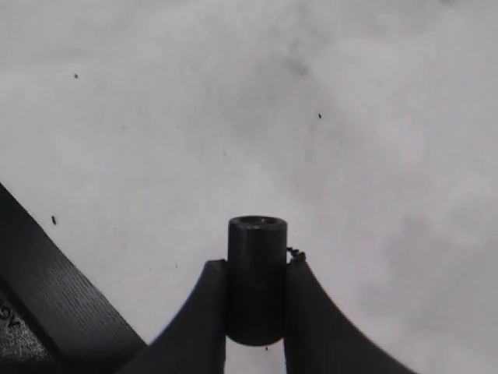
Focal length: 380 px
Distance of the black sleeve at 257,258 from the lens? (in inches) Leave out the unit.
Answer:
4.1
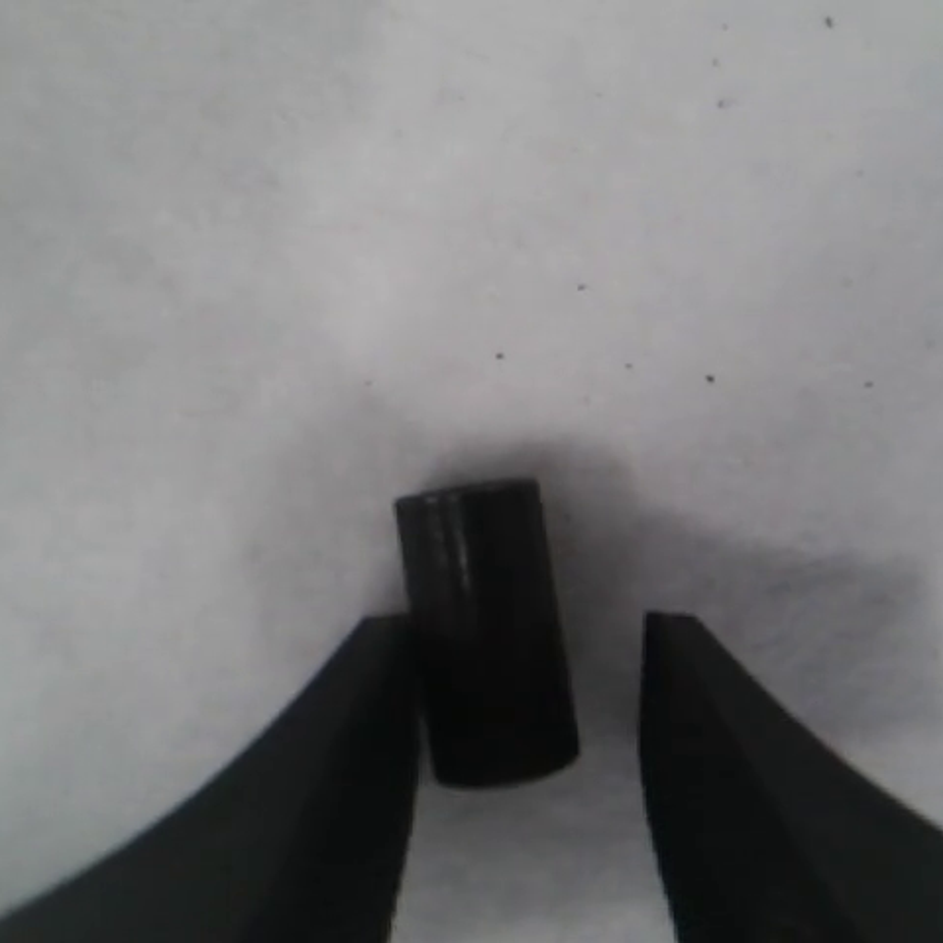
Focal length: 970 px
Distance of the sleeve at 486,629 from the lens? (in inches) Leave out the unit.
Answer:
4.3
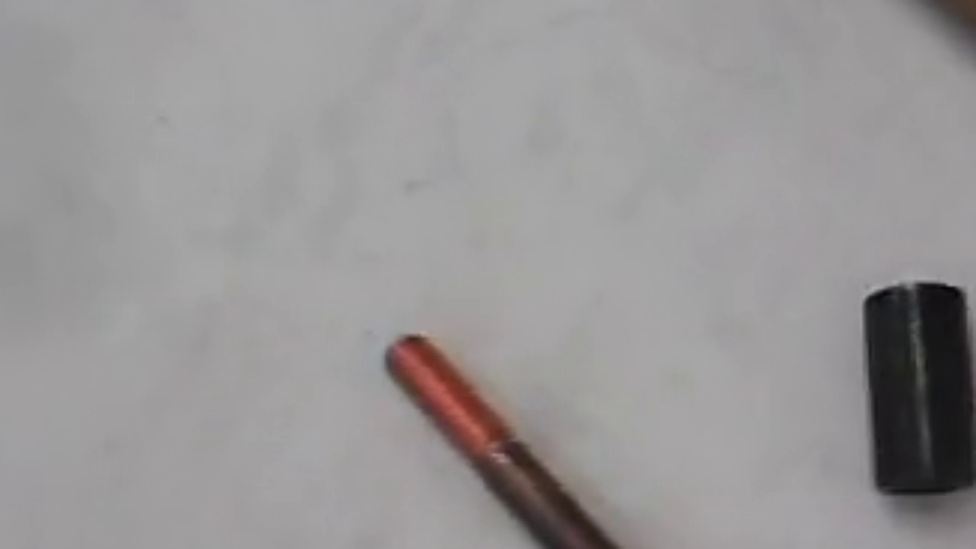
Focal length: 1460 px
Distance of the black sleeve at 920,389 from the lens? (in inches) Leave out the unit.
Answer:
9.4
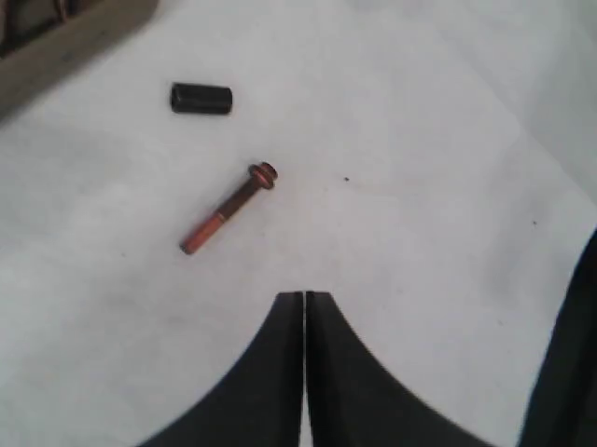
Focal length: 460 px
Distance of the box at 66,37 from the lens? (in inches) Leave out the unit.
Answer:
8.6
